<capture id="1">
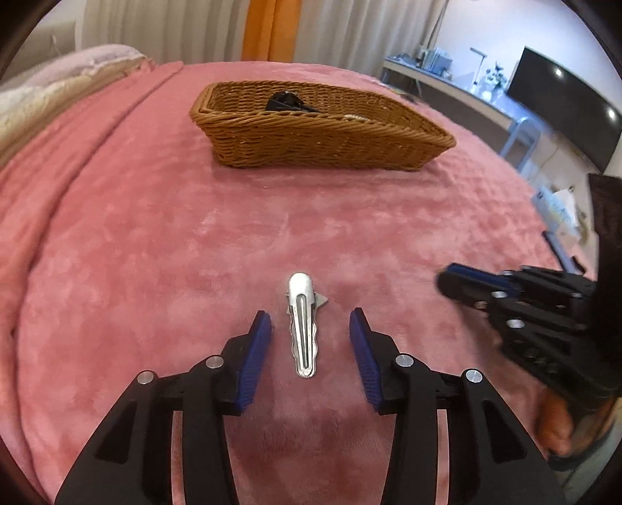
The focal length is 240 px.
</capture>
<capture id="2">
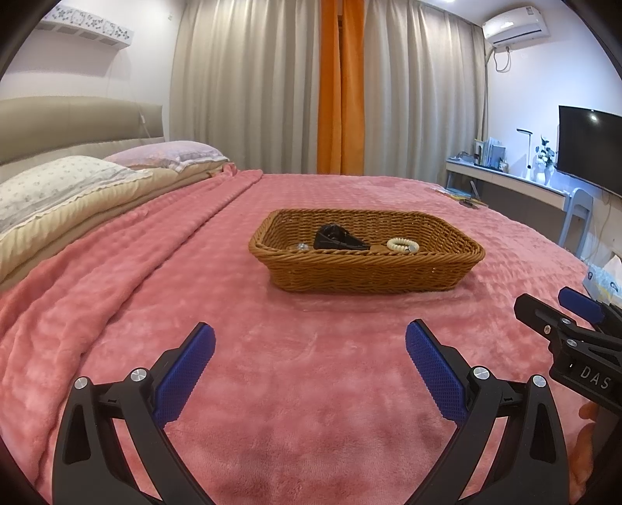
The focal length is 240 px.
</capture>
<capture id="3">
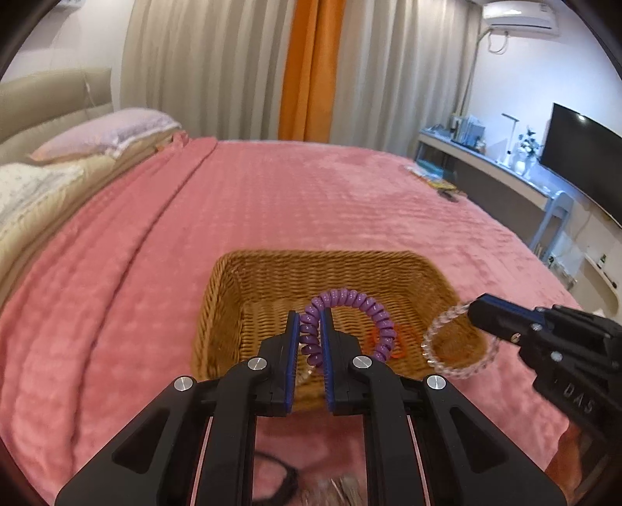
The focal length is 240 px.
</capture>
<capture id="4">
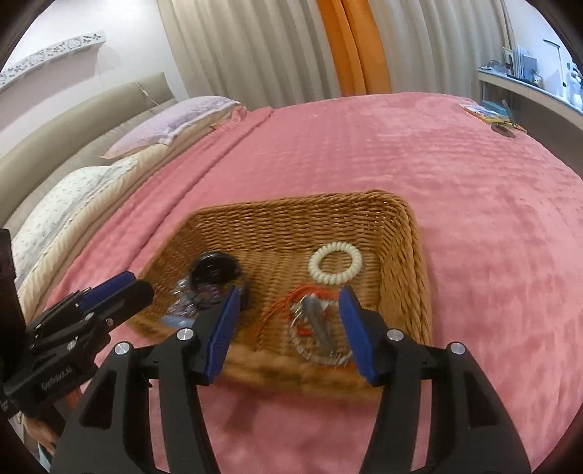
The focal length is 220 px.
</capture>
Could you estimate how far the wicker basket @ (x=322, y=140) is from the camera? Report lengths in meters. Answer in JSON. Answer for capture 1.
{"estimate_m": 0.194}
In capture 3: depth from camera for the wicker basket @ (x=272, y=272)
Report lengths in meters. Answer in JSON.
{"estimate_m": 0.294}
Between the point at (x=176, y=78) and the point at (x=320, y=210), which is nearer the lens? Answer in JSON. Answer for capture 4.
{"estimate": "point at (x=320, y=210)"}
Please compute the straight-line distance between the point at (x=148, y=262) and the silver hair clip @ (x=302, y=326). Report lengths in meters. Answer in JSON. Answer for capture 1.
{"estimate_m": 0.102}
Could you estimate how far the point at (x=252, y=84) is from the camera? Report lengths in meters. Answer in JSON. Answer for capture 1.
{"estimate_m": 0.260}
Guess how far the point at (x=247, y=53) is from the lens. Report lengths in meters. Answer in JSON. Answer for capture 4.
{"estimate_m": 1.366}
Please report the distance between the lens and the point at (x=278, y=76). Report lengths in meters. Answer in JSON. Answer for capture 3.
{"estimate_m": 1.384}
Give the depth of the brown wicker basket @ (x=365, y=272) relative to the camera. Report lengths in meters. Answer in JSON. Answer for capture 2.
{"estimate_m": 0.253}
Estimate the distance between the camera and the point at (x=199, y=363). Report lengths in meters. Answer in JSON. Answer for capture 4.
{"estimate_m": 0.066}
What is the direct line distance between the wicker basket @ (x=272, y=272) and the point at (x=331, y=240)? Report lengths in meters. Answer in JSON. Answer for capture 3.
{"estimate_m": 0.167}
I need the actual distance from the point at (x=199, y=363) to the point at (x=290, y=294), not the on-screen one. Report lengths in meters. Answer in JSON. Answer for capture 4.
{"estimate_m": 0.139}
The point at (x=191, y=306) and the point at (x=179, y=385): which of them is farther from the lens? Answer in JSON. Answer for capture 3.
{"estimate": "point at (x=191, y=306)"}
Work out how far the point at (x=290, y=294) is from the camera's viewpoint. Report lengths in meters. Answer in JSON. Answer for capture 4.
{"estimate_m": 0.200}
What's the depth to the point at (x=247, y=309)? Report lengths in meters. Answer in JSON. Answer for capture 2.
{"estimate_m": 0.244}
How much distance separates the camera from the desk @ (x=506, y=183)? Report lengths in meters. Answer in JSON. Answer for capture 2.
{"estimate_m": 1.178}
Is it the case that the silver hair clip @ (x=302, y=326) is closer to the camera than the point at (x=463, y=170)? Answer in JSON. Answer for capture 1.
{"estimate": true}
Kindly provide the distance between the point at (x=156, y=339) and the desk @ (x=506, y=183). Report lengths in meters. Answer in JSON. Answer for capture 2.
{"estimate_m": 1.887}
